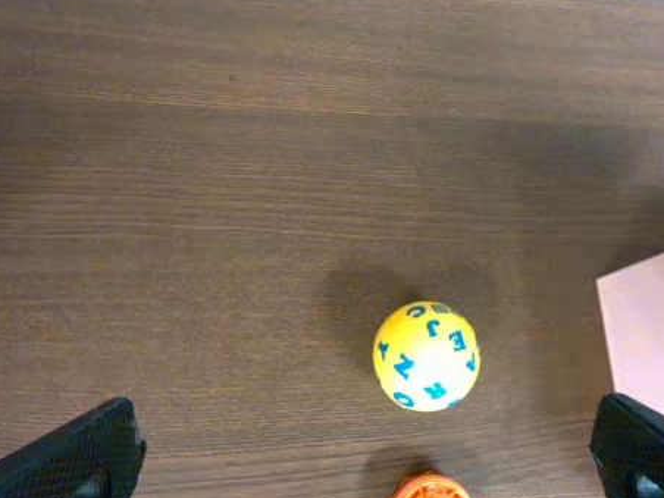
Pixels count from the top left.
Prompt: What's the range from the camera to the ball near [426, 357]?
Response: Around 270 mm

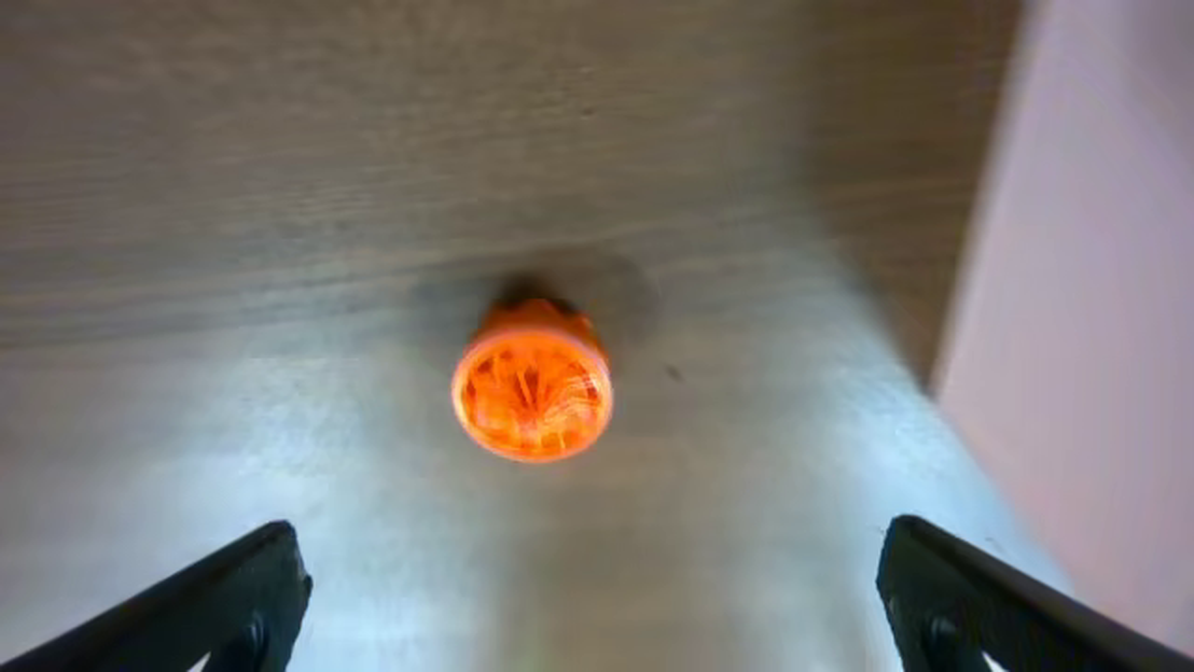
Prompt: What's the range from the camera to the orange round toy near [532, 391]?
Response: Around 195 mm

